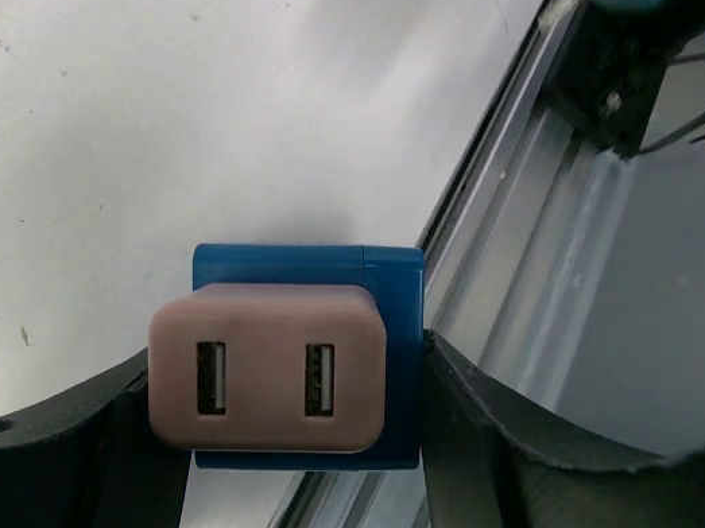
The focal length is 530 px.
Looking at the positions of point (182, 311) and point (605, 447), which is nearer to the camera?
point (605, 447)

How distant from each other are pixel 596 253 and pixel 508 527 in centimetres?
25.1

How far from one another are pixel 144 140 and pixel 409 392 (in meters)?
0.146

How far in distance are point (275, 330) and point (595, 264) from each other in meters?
0.247

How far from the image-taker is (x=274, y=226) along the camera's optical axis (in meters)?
0.220

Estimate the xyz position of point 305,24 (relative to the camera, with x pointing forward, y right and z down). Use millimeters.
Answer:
(248, -22, -112)

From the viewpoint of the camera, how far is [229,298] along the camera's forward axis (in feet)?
0.317

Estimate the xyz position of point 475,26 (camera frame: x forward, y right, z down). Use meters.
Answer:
(0.295, 0.068, -0.131)

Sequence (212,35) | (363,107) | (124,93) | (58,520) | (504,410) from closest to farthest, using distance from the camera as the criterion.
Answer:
(58,520) < (504,410) < (124,93) < (212,35) < (363,107)

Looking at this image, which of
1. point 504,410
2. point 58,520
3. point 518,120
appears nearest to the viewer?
point 58,520

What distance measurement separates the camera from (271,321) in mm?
90

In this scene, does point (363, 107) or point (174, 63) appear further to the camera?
point (363, 107)

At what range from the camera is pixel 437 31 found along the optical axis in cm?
28.2

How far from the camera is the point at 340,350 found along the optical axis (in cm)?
9.0

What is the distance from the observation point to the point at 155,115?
209 millimetres

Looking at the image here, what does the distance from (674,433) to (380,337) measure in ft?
0.885

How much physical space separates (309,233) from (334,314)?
13.7 centimetres

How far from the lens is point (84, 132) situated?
0.643ft

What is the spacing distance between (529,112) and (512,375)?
5.69 inches

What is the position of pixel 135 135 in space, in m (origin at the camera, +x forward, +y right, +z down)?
(0.204, -0.085, -0.050)

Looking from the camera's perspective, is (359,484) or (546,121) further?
(546,121)

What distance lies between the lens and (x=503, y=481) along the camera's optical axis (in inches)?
2.94

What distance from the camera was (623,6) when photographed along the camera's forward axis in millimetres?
130
